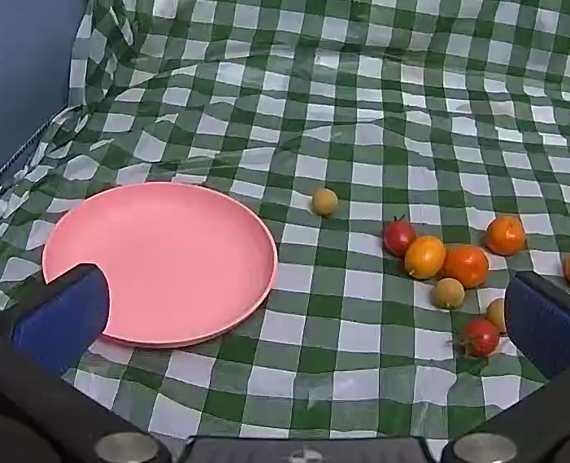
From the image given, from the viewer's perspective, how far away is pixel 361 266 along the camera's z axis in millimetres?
561

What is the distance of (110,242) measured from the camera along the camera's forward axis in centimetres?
54.6

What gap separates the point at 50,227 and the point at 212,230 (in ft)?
0.51

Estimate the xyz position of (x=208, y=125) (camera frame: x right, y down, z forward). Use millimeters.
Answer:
(-91, -124, 714)

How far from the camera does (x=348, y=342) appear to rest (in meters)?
0.49

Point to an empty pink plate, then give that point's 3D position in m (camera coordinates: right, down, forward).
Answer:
[160,262], at (-0.111, 0.029, 0.538)

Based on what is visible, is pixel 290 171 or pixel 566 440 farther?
pixel 290 171

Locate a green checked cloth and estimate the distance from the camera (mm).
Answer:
(477, 115), 772 mm

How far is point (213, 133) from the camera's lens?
70.4 centimetres

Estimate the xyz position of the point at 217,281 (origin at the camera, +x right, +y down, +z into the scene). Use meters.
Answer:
(-0.058, 0.044, 0.527)

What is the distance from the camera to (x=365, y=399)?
435 millimetres

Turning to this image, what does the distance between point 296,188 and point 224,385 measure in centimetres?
26.5

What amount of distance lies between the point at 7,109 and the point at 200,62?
0.32 m

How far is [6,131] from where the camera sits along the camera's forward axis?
56.3cm

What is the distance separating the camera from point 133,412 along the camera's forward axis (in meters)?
0.41

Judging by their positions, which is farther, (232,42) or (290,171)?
(232,42)

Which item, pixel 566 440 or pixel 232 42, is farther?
pixel 232 42

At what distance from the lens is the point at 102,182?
24.18 inches

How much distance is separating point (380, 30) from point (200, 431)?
0.61 meters
